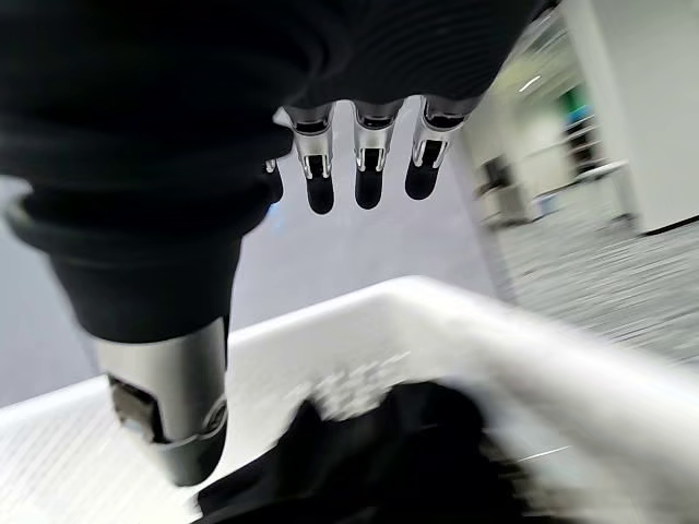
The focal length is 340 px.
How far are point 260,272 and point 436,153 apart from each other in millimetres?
391

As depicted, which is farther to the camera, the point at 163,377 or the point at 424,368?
the point at 424,368

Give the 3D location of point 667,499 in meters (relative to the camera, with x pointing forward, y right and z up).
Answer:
(0.107, 0.109, -0.072)

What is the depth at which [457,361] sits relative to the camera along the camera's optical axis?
225 mm

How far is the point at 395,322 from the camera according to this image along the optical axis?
0.303 meters

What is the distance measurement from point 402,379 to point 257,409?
0.434ft

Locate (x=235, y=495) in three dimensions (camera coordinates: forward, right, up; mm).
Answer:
(145, -41, -92)

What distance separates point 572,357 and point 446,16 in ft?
0.484

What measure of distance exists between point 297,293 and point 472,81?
1.473 ft

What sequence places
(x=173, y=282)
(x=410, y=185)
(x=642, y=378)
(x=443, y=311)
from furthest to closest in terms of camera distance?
(x=443, y=311) → (x=410, y=185) → (x=642, y=378) → (x=173, y=282)

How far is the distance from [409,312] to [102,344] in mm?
244

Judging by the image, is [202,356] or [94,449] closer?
[202,356]

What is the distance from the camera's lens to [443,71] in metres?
0.079

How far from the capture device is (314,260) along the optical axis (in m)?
0.517

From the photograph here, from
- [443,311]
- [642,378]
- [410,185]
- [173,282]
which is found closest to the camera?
[173,282]

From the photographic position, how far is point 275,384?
0.990 ft

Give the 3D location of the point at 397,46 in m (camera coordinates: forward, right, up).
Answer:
(0.071, 0.013, 0.047)

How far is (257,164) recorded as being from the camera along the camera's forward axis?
63mm

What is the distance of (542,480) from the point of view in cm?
14.3

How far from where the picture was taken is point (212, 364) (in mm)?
76

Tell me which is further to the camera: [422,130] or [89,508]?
[89,508]

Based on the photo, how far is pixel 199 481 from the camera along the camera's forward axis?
9.3 cm

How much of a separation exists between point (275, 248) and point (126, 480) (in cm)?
32.5
